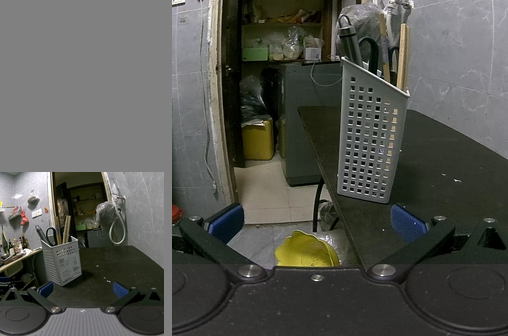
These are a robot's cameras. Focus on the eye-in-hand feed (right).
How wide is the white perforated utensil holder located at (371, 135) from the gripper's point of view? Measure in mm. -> 76 mm
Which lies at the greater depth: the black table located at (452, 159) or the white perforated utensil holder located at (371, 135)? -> the black table
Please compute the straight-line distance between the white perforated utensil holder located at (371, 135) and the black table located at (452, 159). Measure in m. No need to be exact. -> 0.28 m
